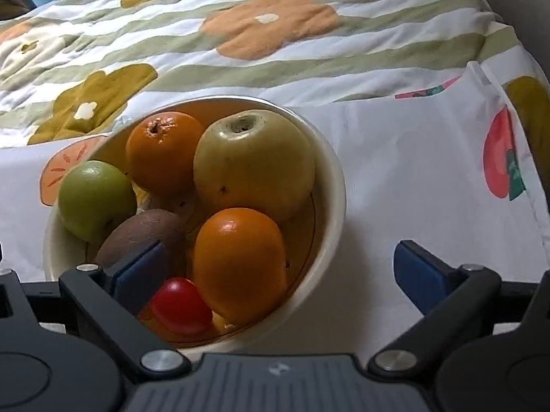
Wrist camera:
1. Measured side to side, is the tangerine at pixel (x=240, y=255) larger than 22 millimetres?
yes
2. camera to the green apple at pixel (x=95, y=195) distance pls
about 231 millimetres
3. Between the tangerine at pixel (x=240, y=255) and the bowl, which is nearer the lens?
the tangerine
